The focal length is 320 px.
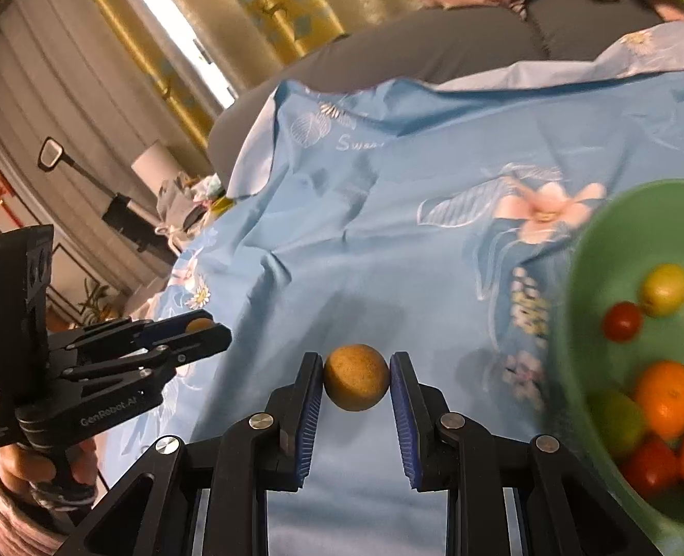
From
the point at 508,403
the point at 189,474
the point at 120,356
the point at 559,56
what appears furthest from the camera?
the point at 559,56

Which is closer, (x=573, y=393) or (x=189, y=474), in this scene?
(x=189, y=474)

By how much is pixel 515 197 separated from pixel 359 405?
22.7 cm

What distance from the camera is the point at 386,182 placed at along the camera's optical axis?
413 mm

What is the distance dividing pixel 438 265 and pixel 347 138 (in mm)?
376

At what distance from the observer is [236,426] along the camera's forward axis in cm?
7.5

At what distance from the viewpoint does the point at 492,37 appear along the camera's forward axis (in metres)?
0.371

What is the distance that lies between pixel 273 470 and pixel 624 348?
0.694 feet

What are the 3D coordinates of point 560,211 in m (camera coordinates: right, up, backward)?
(0.182, 0.056, -0.216)

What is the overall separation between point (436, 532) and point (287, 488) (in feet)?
0.427

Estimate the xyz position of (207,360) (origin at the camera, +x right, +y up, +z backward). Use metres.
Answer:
(-0.168, -0.103, -0.363)

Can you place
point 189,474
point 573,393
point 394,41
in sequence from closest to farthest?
1. point 189,474
2. point 573,393
3. point 394,41

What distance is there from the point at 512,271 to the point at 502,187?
96 mm

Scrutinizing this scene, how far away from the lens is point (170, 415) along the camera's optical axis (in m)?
0.329

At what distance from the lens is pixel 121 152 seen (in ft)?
3.782

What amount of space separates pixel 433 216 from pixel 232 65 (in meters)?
0.965

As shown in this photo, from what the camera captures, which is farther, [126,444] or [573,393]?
[126,444]

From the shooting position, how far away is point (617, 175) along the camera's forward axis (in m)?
0.209

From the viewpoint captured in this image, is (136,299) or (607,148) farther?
(136,299)

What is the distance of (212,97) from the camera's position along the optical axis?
3.055 ft

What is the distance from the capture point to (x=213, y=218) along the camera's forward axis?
765mm

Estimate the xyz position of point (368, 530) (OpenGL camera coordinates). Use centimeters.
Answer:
(1.4, -15.7, -15.2)

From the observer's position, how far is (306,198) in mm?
504
